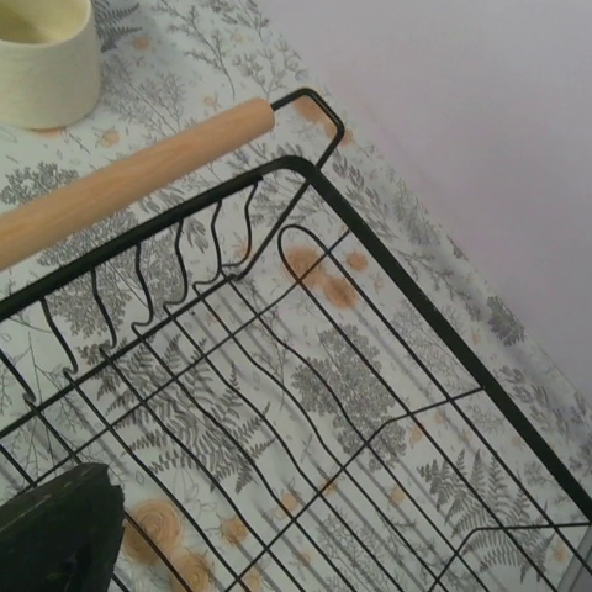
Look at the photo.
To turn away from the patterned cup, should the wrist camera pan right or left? right
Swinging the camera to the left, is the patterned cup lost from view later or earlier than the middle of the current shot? later
